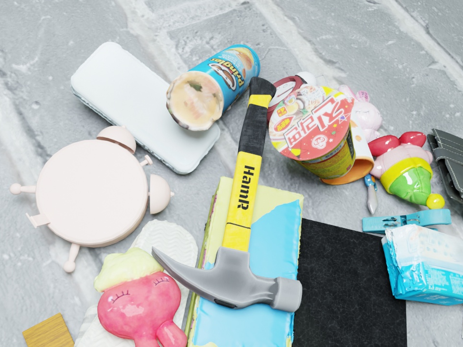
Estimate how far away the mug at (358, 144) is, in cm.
67.1
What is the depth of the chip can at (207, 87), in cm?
63.2
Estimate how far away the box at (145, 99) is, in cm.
61.8
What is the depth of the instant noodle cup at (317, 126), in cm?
57.3
